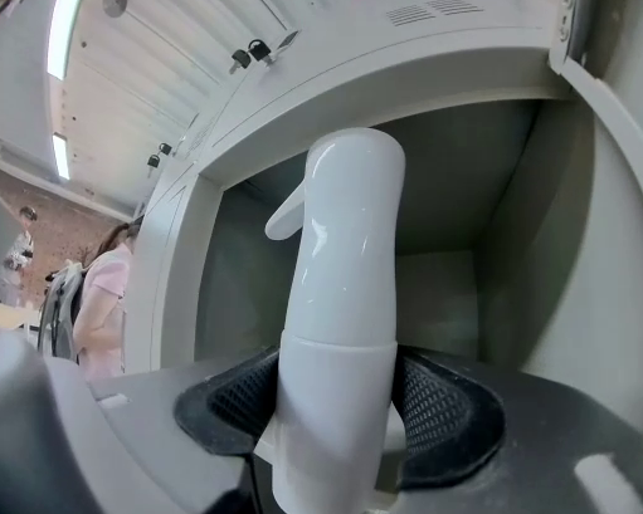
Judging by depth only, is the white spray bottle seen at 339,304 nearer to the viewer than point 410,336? Yes.
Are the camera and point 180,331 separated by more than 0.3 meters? No.
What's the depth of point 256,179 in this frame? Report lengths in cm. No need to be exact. In this image, the depth of point 256,179 is roughly 19 centimeters.
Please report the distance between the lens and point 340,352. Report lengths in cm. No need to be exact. Point 340,352 has a depth from the camera of 7 centimeters.
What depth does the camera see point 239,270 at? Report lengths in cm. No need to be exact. In camera coordinates, point 239,270 has a depth of 21 centimeters.
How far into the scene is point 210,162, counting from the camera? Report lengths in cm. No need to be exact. The distance between the lens and point 210,162 is 13 centimeters.
